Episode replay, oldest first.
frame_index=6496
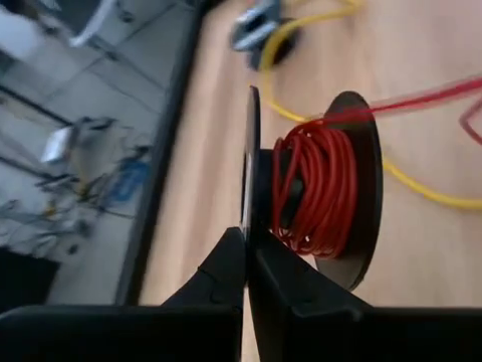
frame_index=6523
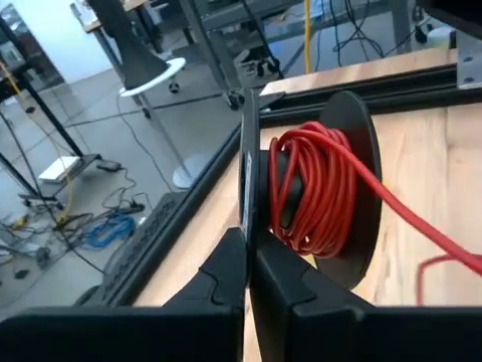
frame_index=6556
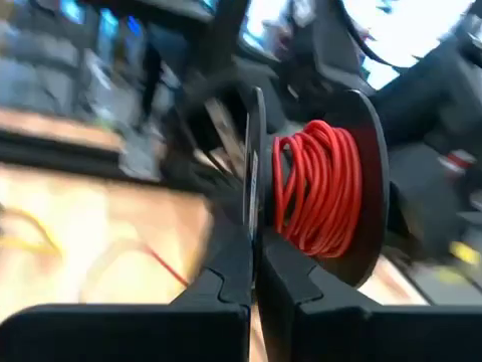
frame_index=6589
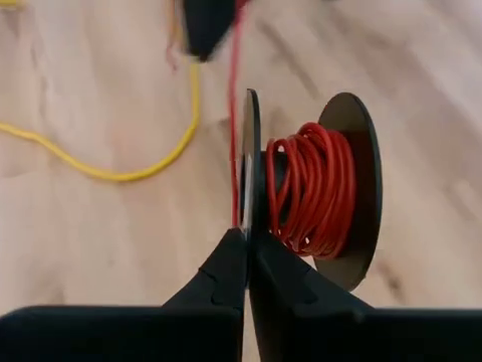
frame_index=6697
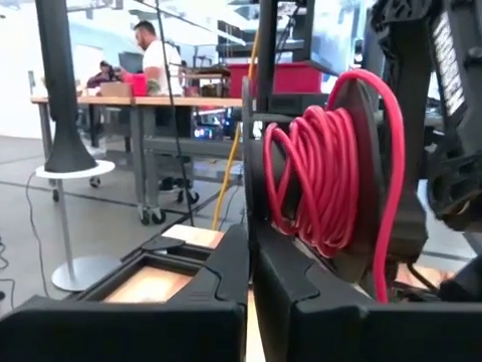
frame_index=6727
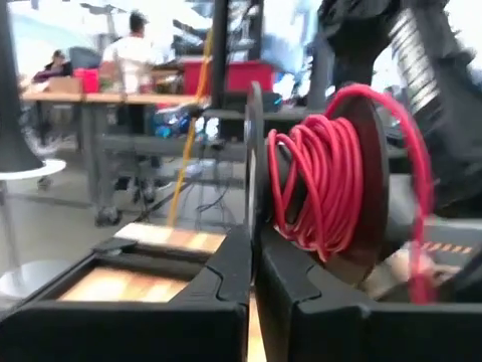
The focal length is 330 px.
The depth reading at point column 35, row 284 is 160.6 cm.
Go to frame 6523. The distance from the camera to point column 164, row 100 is 349.0 cm.
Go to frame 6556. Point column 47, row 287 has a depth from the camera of 28.6 cm.
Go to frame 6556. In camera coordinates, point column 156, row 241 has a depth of 39.4 cm.
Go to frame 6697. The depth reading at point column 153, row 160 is 248.7 cm.
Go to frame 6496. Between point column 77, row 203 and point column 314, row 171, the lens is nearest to point column 314, row 171.
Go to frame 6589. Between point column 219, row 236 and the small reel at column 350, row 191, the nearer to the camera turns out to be the small reel at column 350, row 191.
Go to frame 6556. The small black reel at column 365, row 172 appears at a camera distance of 11.2 cm.
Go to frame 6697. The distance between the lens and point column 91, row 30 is 453.4 cm.
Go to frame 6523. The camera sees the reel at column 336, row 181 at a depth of 10.9 cm.
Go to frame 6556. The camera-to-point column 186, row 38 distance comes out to 42.1 cm.
